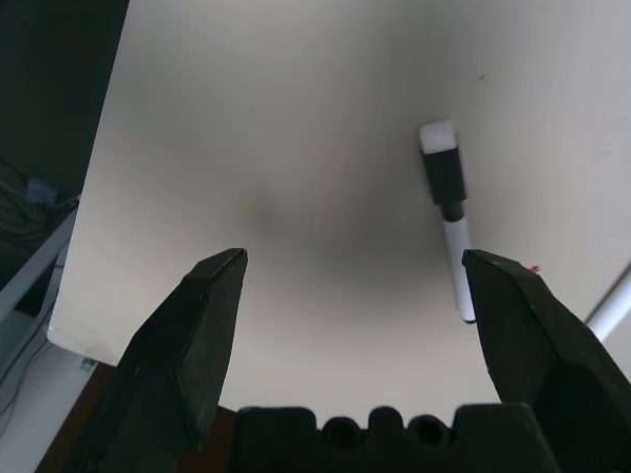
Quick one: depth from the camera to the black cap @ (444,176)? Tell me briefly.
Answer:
Approximately 15.2cm.
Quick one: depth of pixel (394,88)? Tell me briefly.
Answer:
Approximately 13.3cm.
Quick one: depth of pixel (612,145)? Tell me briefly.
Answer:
Approximately 13.6cm.
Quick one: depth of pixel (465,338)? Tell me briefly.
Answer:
Approximately 22.2cm.
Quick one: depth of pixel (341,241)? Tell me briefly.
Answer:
Approximately 18.4cm.
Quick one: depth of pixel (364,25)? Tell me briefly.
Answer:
Approximately 12.1cm.
